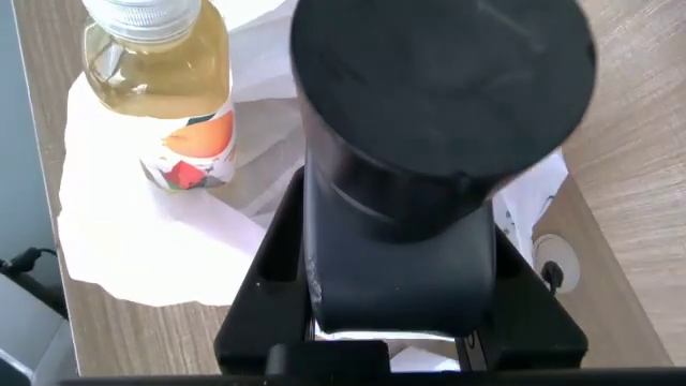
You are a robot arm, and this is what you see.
[INFO] the spot at column 136, row 82 camera depth (centimetres): 15
[INFO] the spot at column 554, row 252 z-depth (centimetres): 31
[INFO] the spot at column 258, row 105 distance to camera (centimetres): 30
[INFO] measured depth of the spot at column 300, row 143 (centimetres): 31
[INFO] the spot at column 554, row 252 → the spot at column 258, row 105 length (centimetres): 29
[INFO] Euclidean the spot at column 148, row 90–the spot at column 129, row 312 (centimetres): 15
[INFO] Euclidean the spot at column 173, row 68–the spot at column 300, row 143 (centimetres): 16
